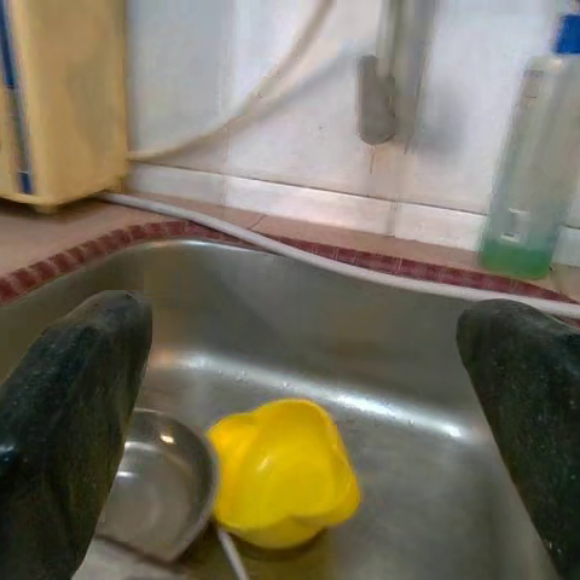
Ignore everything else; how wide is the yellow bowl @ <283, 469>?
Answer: 3.9 inches
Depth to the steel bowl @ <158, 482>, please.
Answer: 15.2 inches
